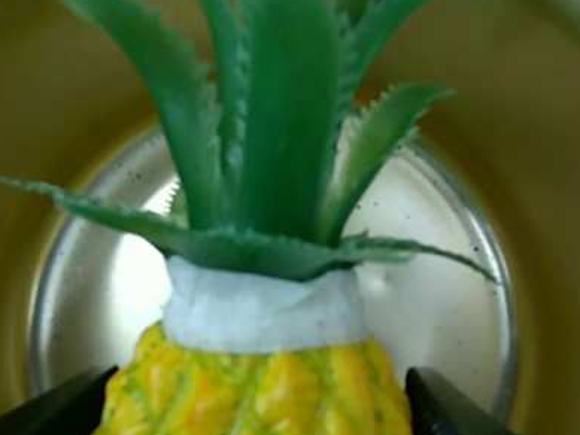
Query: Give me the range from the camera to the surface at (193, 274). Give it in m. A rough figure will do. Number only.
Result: 0.09
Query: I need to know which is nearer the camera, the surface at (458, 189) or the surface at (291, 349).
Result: surface at (291, 349)
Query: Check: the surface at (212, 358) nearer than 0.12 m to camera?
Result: yes
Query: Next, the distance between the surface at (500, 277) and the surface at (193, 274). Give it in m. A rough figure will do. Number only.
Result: 0.08
